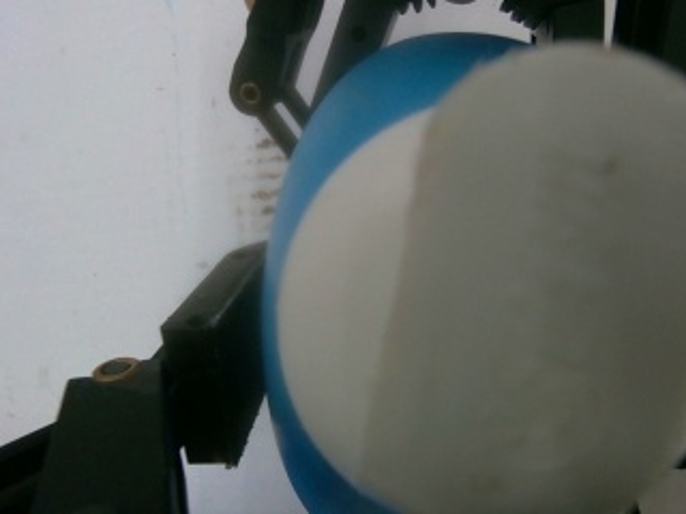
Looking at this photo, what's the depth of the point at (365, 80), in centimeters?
8.3 centimeters.
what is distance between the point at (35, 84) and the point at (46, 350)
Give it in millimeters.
189 millimeters.
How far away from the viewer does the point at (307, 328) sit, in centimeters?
7.5 centimeters.
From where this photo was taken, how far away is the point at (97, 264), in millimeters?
343 millimeters.
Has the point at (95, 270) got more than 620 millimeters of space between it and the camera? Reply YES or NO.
NO.
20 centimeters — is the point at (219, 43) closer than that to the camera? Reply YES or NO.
NO.
